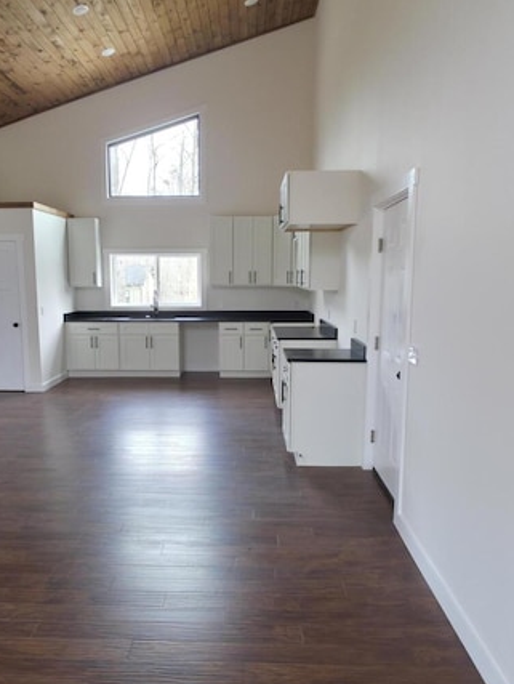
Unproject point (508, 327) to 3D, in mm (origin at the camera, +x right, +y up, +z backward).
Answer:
(853, 44, -1993)

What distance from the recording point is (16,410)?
6.15 metres

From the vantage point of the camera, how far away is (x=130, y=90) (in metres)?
8.13

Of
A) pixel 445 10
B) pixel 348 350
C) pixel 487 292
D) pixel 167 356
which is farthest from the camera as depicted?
pixel 167 356

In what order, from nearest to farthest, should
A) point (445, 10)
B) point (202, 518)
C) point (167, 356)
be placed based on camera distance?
point (445, 10), point (202, 518), point (167, 356)

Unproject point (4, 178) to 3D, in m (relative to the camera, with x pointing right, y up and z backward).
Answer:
(-3.79, 2.42, -8.26)

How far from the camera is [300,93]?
323 inches

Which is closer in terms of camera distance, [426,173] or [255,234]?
[426,173]

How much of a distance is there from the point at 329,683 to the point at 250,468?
91.4 inches

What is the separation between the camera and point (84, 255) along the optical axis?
8033mm

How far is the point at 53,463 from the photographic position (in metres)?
4.43

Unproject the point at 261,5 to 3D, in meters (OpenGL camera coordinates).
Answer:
(0.03, 4.13, -7.10)

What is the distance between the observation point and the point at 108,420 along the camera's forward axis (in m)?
5.75

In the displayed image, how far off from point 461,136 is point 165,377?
6057 mm

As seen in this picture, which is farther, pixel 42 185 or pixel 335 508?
pixel 42 185

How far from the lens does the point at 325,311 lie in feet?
22.1

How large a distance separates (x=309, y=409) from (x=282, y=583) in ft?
6.11

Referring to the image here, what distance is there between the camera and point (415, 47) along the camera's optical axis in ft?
10.3

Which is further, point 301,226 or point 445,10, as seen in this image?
point 301,226

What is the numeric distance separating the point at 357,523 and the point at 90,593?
1.64 meters

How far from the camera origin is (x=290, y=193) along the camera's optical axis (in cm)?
487

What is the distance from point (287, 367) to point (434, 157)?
2.21m

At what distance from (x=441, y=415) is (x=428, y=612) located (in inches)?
34.7
